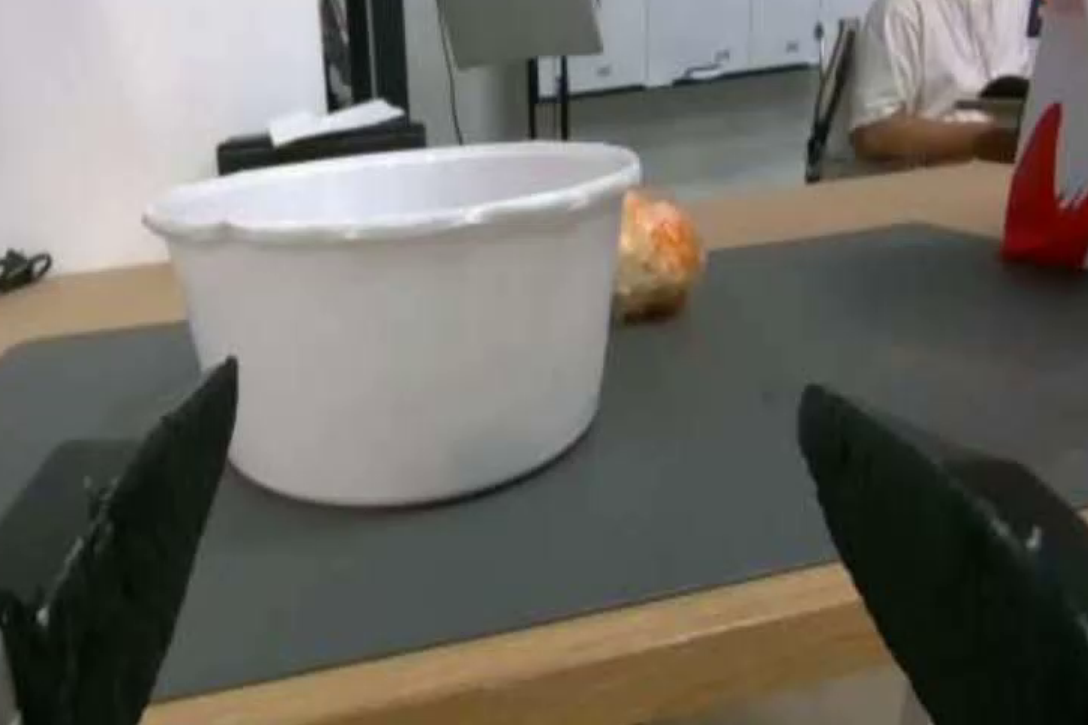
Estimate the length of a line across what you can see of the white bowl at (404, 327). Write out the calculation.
Physical size ≈ 17.5 cm
Edges: (198, 351), (610, 305)
Size in the image = √((610 − 198)² + (351 − 305)²) = 415 px
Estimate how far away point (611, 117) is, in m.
3.046
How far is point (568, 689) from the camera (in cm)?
23.6
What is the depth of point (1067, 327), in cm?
42.6
